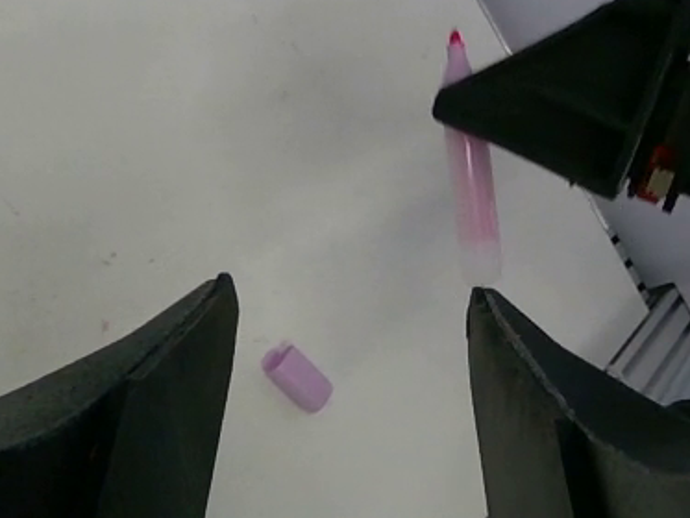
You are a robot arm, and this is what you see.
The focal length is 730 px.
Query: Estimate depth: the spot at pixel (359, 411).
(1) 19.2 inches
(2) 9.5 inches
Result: 1
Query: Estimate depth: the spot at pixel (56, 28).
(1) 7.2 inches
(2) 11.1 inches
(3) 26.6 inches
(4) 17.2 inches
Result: 4
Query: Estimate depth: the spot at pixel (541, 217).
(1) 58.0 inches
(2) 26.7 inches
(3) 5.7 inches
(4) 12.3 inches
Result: 2
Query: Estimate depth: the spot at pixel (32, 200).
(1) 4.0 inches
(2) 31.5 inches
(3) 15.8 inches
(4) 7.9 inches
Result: 3
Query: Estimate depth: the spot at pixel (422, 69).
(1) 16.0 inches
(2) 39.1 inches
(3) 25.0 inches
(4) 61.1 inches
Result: 3
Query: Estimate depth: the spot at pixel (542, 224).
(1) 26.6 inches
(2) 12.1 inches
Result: 1
